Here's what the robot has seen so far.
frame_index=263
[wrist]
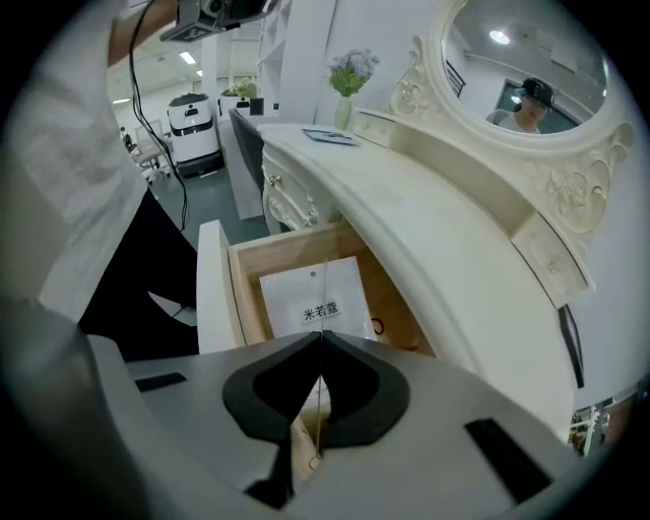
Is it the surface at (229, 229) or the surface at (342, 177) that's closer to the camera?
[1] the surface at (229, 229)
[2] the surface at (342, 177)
[2]
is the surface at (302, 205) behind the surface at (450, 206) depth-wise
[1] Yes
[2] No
[1]
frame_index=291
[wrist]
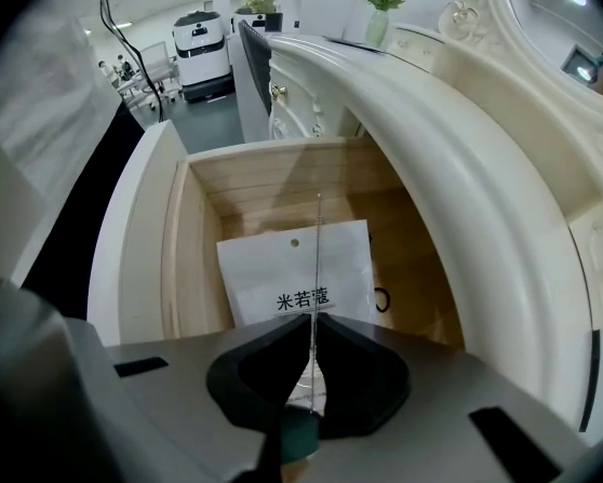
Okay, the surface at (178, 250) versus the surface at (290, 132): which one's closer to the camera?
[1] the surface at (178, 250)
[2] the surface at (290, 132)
[1]
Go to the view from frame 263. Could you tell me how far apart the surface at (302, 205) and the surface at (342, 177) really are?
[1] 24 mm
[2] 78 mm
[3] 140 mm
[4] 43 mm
[3]
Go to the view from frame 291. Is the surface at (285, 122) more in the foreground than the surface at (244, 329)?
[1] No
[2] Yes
[1]
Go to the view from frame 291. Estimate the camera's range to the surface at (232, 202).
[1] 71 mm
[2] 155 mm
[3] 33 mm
[2]
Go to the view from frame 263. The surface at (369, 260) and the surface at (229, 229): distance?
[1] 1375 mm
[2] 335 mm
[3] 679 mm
[1]
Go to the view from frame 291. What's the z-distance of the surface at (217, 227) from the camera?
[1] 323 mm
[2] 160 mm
[2]
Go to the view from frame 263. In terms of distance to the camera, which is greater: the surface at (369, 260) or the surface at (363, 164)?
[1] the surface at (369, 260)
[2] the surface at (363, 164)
[1]
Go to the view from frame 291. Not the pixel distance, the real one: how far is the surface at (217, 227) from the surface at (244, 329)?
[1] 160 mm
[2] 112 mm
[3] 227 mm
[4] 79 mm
[2]
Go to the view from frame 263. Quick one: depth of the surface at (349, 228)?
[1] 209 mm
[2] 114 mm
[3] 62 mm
[1]
